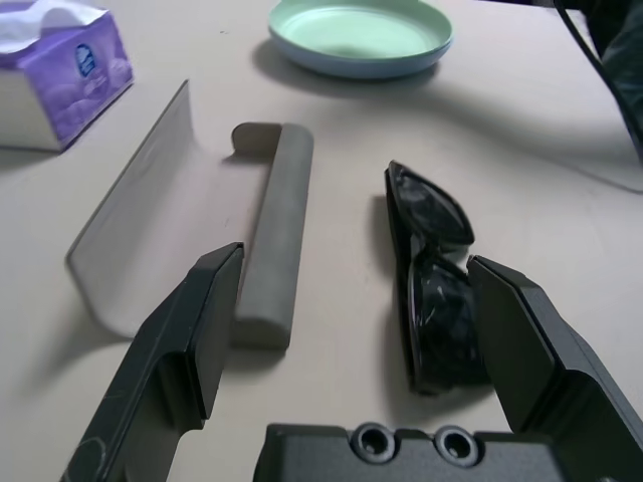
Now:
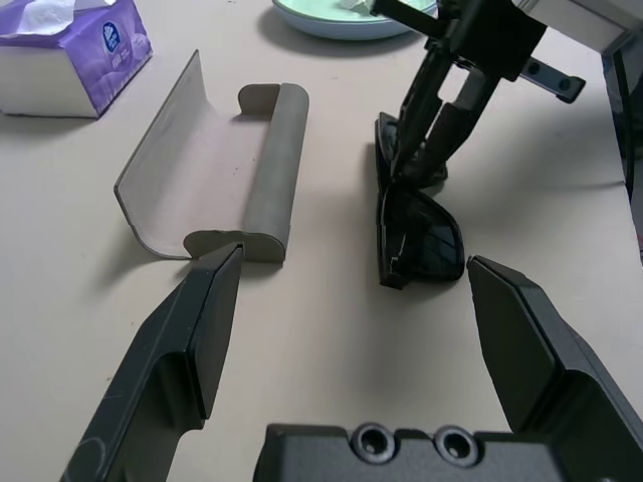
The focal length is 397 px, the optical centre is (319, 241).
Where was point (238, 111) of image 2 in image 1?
[230, 152]
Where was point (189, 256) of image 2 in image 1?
hidden
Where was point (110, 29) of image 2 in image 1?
[84, 52]
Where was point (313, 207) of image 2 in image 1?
[322, 274]
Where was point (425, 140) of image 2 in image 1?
moved
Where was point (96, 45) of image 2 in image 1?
[66, 69]
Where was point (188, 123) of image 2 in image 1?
[171, 164]
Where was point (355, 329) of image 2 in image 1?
hidden
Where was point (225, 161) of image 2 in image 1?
[213, 210]
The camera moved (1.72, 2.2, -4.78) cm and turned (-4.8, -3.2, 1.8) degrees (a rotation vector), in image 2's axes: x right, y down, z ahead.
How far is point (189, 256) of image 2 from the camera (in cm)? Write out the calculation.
Match in image 1: hidden, so can't triangulate
Estimated depth: about 23.5 cm
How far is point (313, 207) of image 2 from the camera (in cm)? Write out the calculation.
Match in image 1: (322, 274)
Lens distortion: small
Corrected for the turn = (322, 274) rotated by (4.8, 3.2, -1.8) degrees = (345, 240)
Parallax in y = 240 - 207 = 33 px
Pixels from centre = 240 - 241 = -1 px
Depth = (focal length * move down - pixels from centre * move ahead) / parallax = (397 * 2.2 - (-1) * (-4.78)) / 33 = (873.4 - 4.78) / 33 = 868.62 / 33 = 26.3 cm
